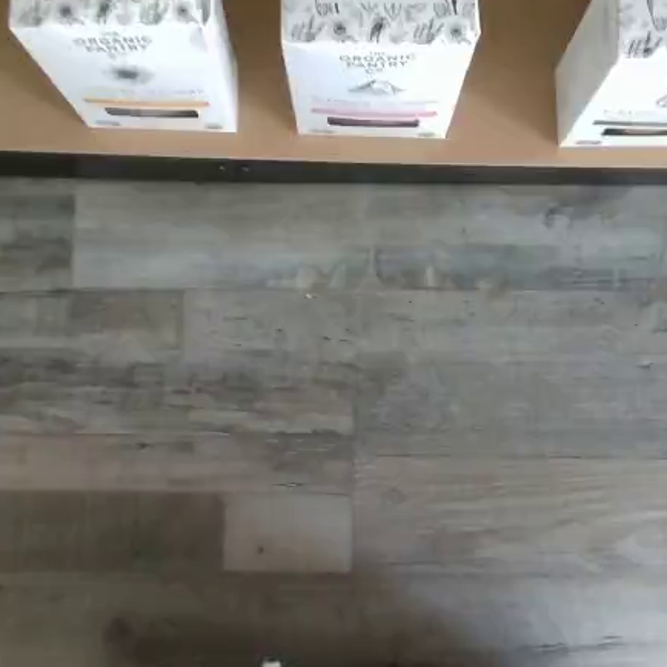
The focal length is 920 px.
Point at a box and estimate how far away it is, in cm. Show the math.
Position in the image: (380, 22)
Endpoints: (281, 38), (476, 42)
Span in the image = sqrt((476 - 281)^2 + (42 - 38)^2) = 195 px
Real span: about 12.0 cm
Distance = focal length * real span / span in the image = 920 * 12.0 / 195 = 56.6 cm
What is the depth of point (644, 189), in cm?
81.4
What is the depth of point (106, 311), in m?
0.801
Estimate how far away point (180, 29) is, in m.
0.577
